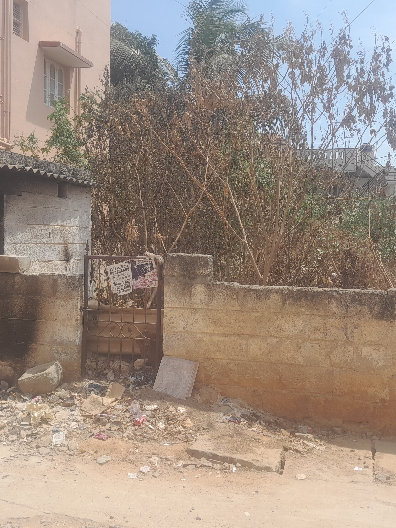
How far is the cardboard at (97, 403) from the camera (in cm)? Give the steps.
Edges: (80, 409), (118, 399)
Real size ≈ 31.8 cm
Size in pixels = √((118 − 80)² + (409 − 399)²) = 39 px
Focal length ≈ 550 px
Depth = focal length × real size ÷ size in pixels = 550 × 31.8 ÷ 39 = 448.5 cm
